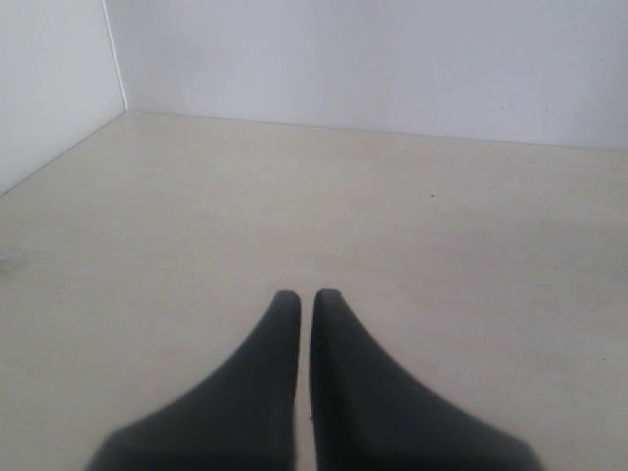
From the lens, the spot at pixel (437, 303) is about 39.6 cm away.
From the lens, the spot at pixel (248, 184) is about 57.7 cm away.
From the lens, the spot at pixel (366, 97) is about 67.8 cm away.
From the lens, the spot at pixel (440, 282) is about 41.8 cm away.
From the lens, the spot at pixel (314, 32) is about 64.4 cm away.
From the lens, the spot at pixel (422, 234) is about 48.0 cm away.
